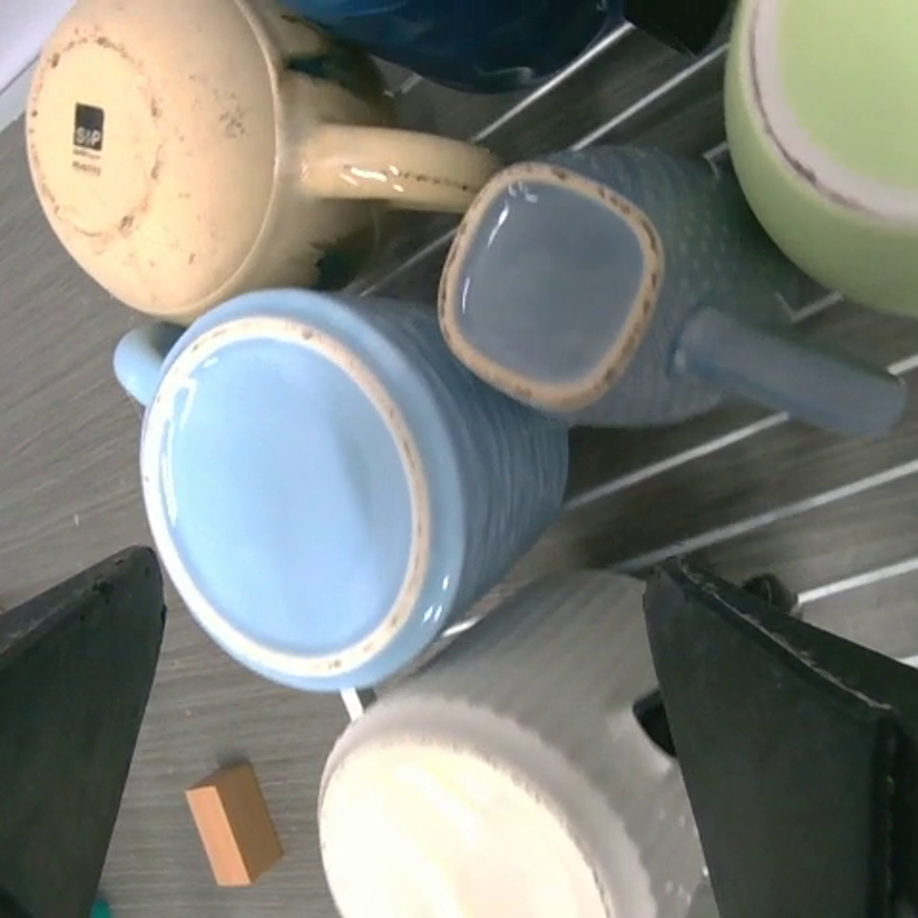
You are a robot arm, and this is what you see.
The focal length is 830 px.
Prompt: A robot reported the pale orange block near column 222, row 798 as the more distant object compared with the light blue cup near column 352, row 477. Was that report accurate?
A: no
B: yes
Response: B

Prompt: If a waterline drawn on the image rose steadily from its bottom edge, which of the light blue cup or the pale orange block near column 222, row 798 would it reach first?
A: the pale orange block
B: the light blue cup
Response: A

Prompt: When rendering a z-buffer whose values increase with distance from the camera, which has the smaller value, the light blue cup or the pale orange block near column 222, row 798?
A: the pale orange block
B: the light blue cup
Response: B

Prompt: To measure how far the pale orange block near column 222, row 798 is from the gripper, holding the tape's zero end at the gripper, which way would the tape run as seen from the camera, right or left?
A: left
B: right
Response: A

